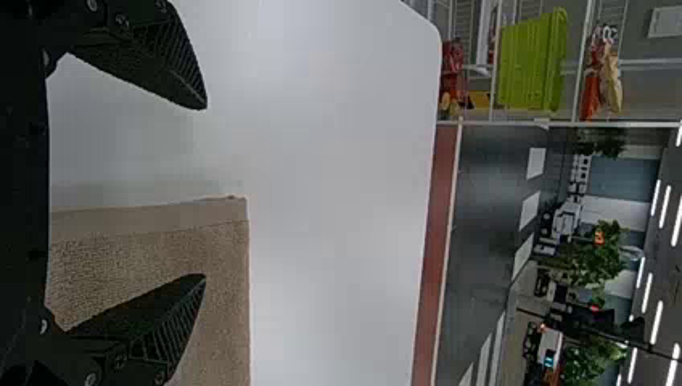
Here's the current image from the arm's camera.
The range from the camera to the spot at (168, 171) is 22 centimetres.
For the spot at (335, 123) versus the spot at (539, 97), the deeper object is the spot at (539, 97).
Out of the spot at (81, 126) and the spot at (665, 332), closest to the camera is the spot at (81, 126).
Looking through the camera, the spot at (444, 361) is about 364 centimetres away.
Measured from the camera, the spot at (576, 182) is 1082 centimetres away.
